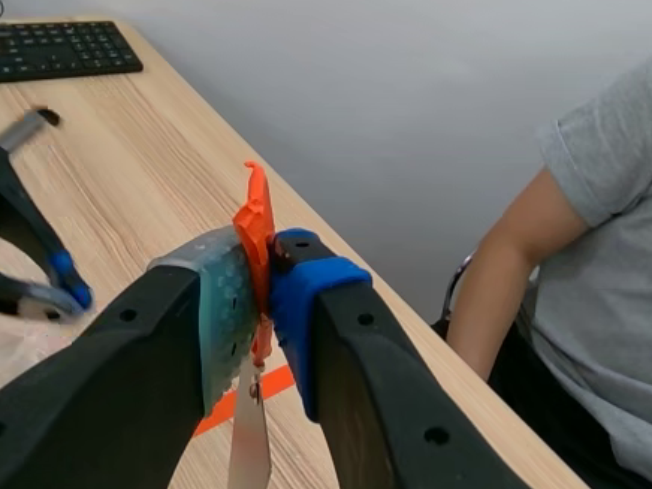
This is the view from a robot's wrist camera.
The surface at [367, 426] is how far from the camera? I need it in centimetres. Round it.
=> ~7 centimetres
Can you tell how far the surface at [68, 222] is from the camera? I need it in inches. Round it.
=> ~22 inches
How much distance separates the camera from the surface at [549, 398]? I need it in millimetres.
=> ~770 millimetres
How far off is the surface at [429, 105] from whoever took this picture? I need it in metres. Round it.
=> ~0.96 metres
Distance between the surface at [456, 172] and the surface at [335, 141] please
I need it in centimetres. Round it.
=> ~22 centimetres
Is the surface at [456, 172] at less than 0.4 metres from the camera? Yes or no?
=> No
